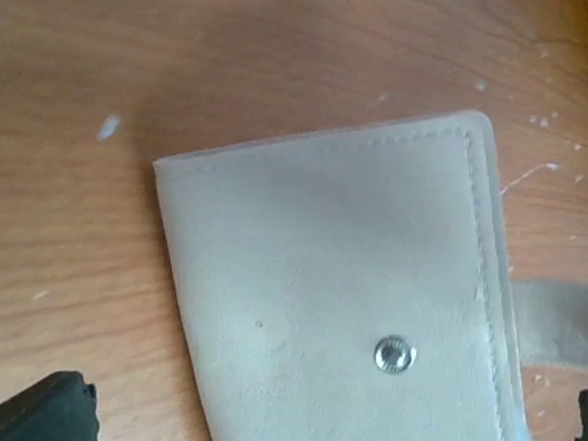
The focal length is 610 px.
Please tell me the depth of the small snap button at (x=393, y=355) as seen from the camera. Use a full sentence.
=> From the viewpoint of this photo, the small snap button at (x=393, y=355) is 0.139m away.
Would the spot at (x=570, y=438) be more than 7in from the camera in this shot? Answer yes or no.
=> yes
